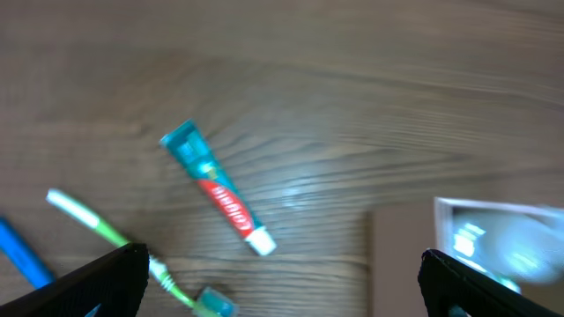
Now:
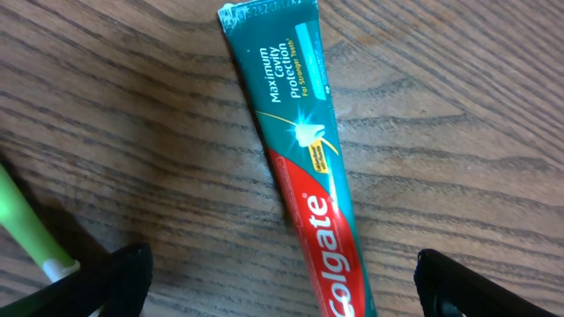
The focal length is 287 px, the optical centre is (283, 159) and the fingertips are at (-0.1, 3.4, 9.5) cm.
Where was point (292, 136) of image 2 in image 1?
[200, 171]
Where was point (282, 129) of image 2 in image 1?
[196, 170]
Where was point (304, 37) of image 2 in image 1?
[194, 136]
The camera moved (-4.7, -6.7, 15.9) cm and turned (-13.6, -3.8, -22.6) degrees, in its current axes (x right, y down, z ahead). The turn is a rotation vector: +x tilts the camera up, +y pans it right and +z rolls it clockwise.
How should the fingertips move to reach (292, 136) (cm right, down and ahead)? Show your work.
Same point in image 1: (200, 171)
Lens distortion: small
With the camera's turn undone = (200, 171) rotated by (13.6, 3.8, 22.6) degrees = (233, 74)
Disparity in y = 74 - 136 = -62 px
Pixels from centre = 74 - 159 = -85 px
Depth = (focal length * move down - pixels from centre * move ahead) / disparity = (287 * (-6.7) - (-85) * 15.9) / (-62) = (-1922.9 - (-1351.5)) / (-62) = -571.4 / (-62) = 9.2 cm
Right of the camera = (x - centre x) * depth / focal length = (292 - 283) * 9.2 / 287 = 0.3 cm
Down from the camera = (y - centre y) * depth / focal length = (136 - 159) * 9.2 / 287 = -0.7 cm
Offset = (right, down, depth) - fingertips = (0.3, -0.7, 9.2) - (-0.1, 3.4, 9.5) = (0.4, -4.1, -0.3) cm
Between the fingers? no
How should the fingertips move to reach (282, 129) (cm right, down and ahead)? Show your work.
Same point in image 1: (196, 170)
Lens distortion: small
With the camera's turn undone = (196, 170) rotated by (13.6, 3.8, 22.6) degrees = (229, 72)
Disparity in y = 72 - 129 = -57 px
Pixels from centre = 72 - 159 = -87 px
Depth = (focal length * move down - pixels from centre * move ahead) / disparity = (287 * (-6.7) - (-87) * 15.9) / (-57) = (-1922.9 - (-1383.3)) / (-57) = -539.6 / (-57) = 9.5 cm
Right of the camera = (x - centre x) * depth / focal length = (282 - 283) * 9.5 / 287 = 0.0 cm
Down from the camera = (y - centre y) * depth / focal length = (129 - 159) * 9.5 / 287 = -1.0 cm
Offset = (right, down, depth) - fingertips = (0.0, -1.0, 9.5) - (-0.1, 3.4, 9.5) = (0.1, -4.4, 0.0) cm
Between the fingers? no
